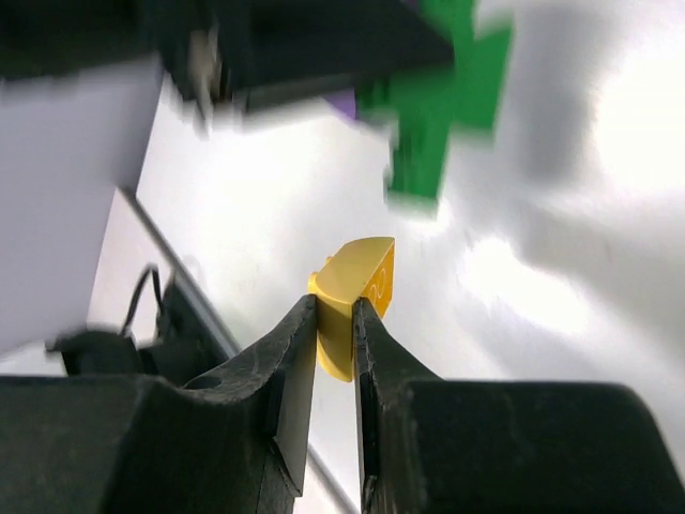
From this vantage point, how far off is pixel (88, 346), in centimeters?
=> Around 37.0 cm.
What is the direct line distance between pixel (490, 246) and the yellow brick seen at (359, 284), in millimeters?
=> approx 130 mm
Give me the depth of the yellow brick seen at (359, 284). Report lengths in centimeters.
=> Looks like 15.3 cm.
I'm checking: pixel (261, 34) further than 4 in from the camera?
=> yes
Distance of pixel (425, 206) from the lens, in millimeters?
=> Somewhere near 168 mm.
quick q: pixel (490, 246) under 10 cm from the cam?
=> no
